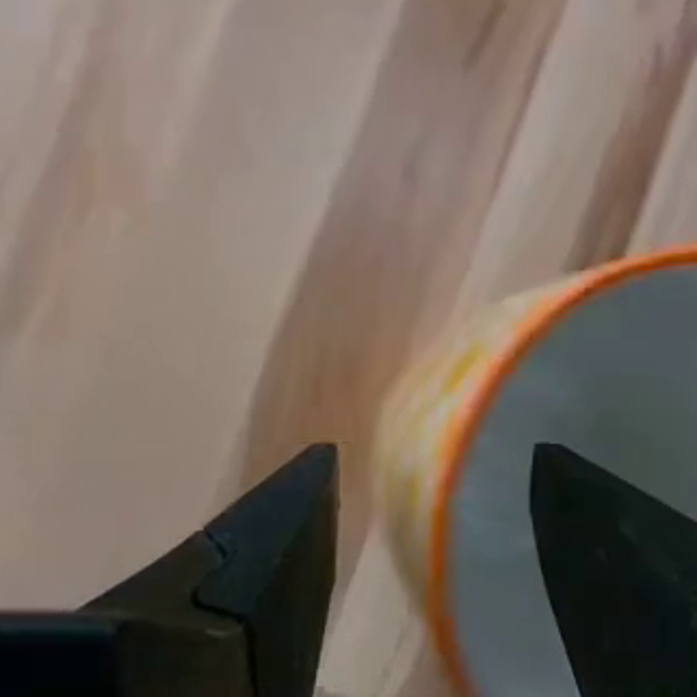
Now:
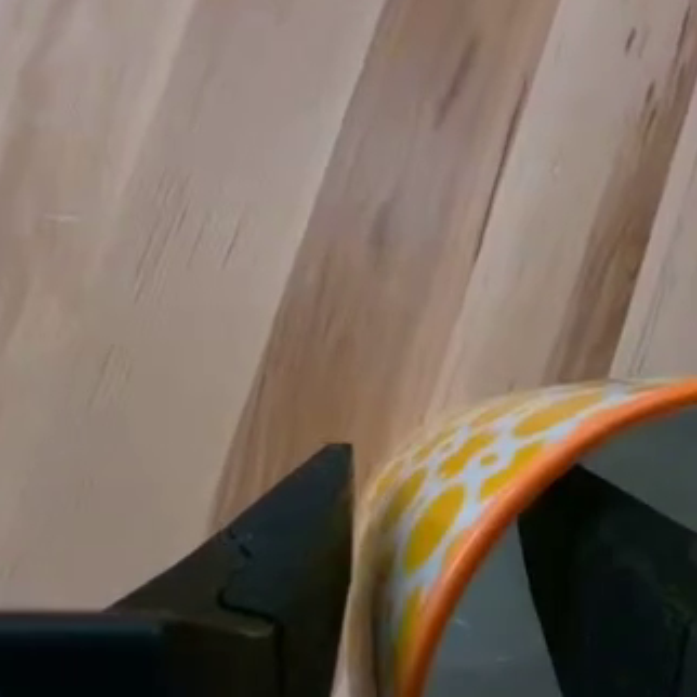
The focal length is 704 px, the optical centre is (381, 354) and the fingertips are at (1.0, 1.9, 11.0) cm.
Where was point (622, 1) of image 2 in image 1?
out of view
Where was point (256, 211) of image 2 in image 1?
[300, 143]
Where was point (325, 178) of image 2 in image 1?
[362, 118]
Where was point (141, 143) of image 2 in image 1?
[201, 77]
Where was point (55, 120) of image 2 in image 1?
[126, 49]
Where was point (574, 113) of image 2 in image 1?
[589, 67]
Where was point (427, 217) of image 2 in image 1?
[453, 155]
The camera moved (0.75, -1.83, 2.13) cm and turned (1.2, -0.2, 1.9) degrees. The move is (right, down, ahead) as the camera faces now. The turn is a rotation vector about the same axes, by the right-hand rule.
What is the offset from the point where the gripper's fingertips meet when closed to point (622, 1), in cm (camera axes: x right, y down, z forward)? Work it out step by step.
Match in image 1: out of view, so can't triangulate
Estimated depth ≈ 19.1 cm
Right of the camera = (x - centre x) * depth / focal length = (622 - 381) * 19.1 / 704 = 6.5 cm
Down from the camera = (y - centre y) * depth / focal length = (1 - 354) * 19.1 / 704 = -9.6 cm
Offset = (right, down, depth) - fingertips = (6.5, -9.6, 19.1) - (1.0, 1.9, 11.0) = (5.5, -11.5, 8.1) cm
Would the fingertips close on that exact spot? no
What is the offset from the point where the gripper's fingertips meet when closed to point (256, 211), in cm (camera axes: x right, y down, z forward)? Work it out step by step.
Match in image 1: (300, 143)
Lens distortion: small
Without the rotation = (300, 143) rotated by (-1.2, 0.2, -1.9) degrees = (296, 162)
Parallax in y = 162 - 211 = -49 px
Pixels from centre = 162 - 354 = -192 px
Depth = (focal length * move down - pixels from centre * move ahead) / parallax = (704 * (-1.83) - (-192) * 2.13) / (-49) = (-1288.32 - (-408.96)) / (-49) = -879.36 / (-49) = 17.9 cm
Right of the camera = (x - centre x) * depth / focal length = (256 - 381) * 17.9 / 704 = -3.2 cm
Down from the camera = (y - centre y) * depth / focal length = (211 - 354) * 17.9 / 704 = -3.6 cm
Offset = (right, down, depth) - fingertips = (-3.2, -3.6, 17.9) - (1.0, 1.9, 11.0) = (-4.2, -5.5, 6.9) cm
Would the fingertips close on that exact spot? no
